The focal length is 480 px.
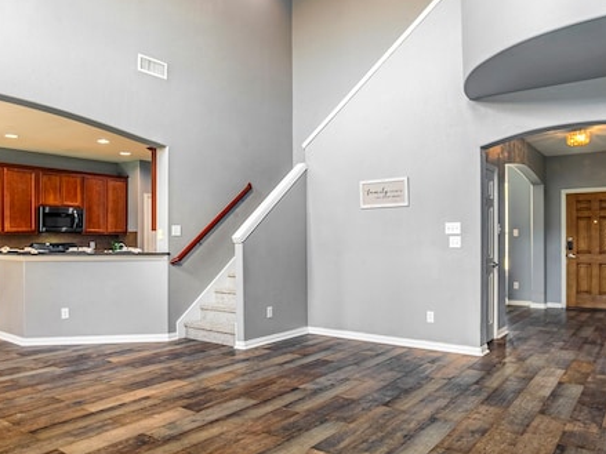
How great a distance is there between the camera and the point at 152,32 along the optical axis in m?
5.69

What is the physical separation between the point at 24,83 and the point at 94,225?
14.6ft

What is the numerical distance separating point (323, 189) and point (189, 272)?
6.45ft

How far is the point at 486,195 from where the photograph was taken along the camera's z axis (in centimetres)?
509

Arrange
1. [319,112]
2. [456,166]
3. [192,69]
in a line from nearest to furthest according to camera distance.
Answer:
[456,166], [192,69], [319,112]

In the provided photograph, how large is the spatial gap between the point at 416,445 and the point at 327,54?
602 centimetres

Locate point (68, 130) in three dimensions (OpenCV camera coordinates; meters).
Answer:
(-3.06, -1.26, 6.31)

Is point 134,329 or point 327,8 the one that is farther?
point 327,8

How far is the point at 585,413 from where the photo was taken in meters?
3.17

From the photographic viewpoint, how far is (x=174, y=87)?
19.4 feet

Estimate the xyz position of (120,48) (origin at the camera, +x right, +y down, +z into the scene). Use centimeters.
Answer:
(-203, -199, 538)

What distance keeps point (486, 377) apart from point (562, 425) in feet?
3.48

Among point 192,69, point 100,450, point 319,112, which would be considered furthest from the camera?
point 319,112

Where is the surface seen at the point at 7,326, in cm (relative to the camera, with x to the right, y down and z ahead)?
(-349, 118, 571)

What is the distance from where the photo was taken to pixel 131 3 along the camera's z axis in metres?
5.50

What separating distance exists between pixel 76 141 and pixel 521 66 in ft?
19.7

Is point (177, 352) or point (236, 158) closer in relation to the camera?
point (177, 352)

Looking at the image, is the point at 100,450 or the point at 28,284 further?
the point at 28,284

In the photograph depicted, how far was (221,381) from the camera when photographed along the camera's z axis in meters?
3.97

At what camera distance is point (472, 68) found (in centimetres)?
391

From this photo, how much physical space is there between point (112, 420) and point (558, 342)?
477cm

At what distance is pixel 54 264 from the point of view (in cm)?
542

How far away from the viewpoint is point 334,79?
7.18m
